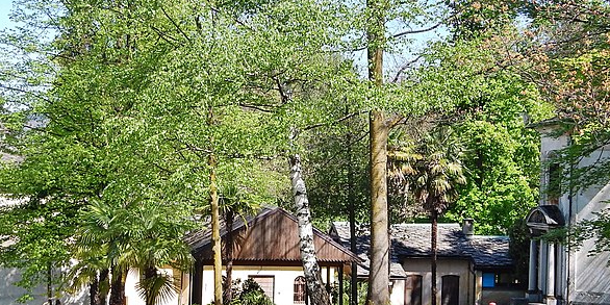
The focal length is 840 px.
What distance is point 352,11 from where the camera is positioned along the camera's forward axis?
64.1 ft

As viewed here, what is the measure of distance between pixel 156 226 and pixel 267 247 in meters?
9.67

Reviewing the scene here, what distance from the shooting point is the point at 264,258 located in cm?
2980

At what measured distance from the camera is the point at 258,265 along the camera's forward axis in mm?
31570

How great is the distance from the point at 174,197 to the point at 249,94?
302cm

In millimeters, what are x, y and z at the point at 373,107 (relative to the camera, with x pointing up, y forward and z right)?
(1016, 19163, 1547)

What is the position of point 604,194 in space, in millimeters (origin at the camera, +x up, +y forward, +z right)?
(-1500, 30476, 10772)

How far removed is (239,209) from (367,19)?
926cm

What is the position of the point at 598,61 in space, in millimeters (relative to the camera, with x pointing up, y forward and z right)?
(2060, 19299, 6667)

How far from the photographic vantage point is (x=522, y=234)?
41.4m

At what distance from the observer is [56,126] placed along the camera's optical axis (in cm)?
2414

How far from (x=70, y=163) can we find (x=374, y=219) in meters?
8.57

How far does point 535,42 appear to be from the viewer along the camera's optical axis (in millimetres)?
18733

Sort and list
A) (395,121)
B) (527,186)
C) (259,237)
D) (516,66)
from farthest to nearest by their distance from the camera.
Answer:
1. (527,186)
2. (259,237)
3. (395,121)
4. (516,66)

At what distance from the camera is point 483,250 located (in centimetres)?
4312

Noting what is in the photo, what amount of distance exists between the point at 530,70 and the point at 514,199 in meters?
30.6

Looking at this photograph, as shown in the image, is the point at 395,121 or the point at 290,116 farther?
the point at 395,121

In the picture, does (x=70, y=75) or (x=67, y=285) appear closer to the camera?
(x=70, y=75)

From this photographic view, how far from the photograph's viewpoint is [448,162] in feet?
129

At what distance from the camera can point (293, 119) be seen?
61.3ft

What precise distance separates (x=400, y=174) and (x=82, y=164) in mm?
17662

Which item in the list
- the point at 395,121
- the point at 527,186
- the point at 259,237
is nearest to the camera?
the point at 395,121

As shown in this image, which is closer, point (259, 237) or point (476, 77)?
point (476, 77)
